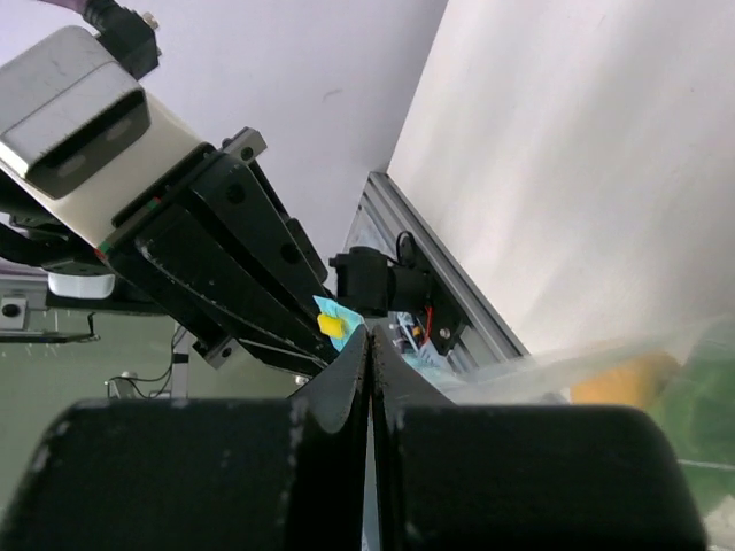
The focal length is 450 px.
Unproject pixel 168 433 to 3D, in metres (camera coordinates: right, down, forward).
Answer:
(-0.017, 0.013, 0.037)

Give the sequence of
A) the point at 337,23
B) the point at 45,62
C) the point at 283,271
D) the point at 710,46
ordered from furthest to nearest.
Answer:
the point at 337,23 > the point at 710,46 > the point at 283,271 > the point at 45,62

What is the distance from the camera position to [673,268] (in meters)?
0.335

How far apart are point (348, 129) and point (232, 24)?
247mm

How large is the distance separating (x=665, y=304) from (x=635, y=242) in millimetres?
57

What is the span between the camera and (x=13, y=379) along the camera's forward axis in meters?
1.336

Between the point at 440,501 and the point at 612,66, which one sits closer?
the point at 440,501

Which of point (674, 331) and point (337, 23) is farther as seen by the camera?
point (337, 23)

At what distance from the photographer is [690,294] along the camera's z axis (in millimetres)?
322

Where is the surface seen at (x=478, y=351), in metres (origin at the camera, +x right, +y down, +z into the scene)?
(0.126, 0.087, 0.536)

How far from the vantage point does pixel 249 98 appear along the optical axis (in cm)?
72.8

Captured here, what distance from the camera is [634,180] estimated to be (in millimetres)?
371

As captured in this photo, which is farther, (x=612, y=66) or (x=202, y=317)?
(x=612, y=66)

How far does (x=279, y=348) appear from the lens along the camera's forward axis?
21.0 centimetres

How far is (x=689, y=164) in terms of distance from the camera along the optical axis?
331 mm

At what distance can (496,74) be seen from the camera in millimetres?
550

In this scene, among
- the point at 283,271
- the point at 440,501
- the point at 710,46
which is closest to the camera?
the point at 440,501

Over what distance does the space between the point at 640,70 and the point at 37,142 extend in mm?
427

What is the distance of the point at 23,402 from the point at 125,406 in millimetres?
1683

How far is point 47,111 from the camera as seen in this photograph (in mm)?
132

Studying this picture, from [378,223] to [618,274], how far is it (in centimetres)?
49.7

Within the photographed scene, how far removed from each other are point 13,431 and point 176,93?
3.962ft

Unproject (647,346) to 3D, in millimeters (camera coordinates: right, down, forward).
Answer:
(212, 52, 344)
